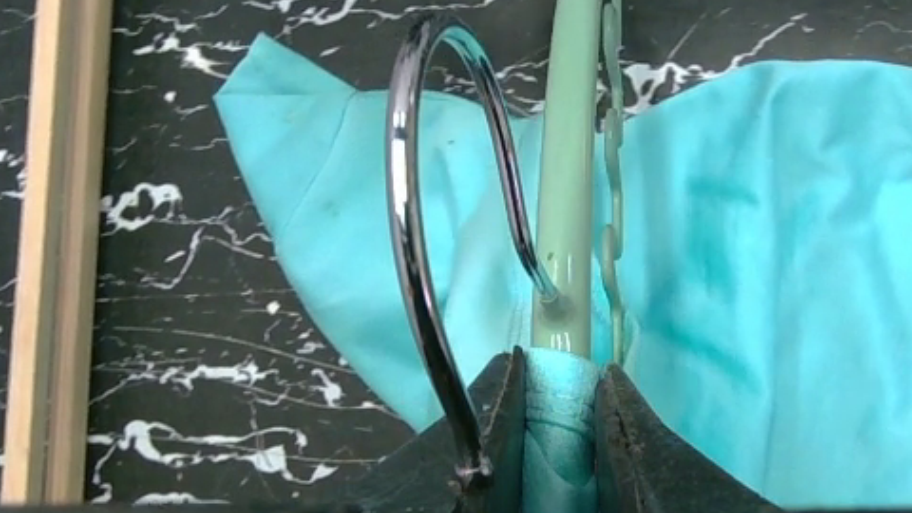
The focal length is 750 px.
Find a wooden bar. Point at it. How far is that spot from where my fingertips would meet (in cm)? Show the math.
Where the fingertips would meet: pixel (560, 383), depth ~ 14.9 cm
Wooden bar: pixel (57, 240), depth ~ 38.1 cm
Ahead = object depth - fingertip depth = 38.1 - 14.9 = 23.2 cm
Right of the fingertips ~ -26.3 cm
Down from the fingertips ~ -4.4 cm
Total distance = sqrt(ahead**2 + right**2 + down**2) = sqrt(23.2**2 + (-26.3)**2 + (-4.4)**2) = 35.3 cm
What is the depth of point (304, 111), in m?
0.394
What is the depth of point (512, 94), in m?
0.394
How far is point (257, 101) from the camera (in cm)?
39.9
